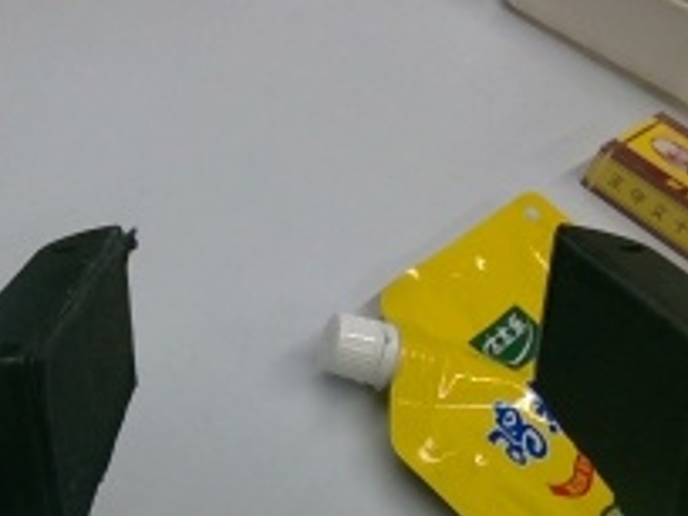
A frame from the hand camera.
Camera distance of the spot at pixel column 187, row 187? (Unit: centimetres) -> approx. 29.7 centimetres
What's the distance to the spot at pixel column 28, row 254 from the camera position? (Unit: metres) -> approx. 0.251 metres
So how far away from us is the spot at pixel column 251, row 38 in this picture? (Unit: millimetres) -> approx. 392 millimetres
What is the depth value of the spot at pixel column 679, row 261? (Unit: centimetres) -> approx. 34.0 centimetres
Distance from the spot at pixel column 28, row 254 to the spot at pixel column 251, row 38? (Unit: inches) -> approx. 7.5 inches
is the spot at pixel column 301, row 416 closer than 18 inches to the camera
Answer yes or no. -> yes
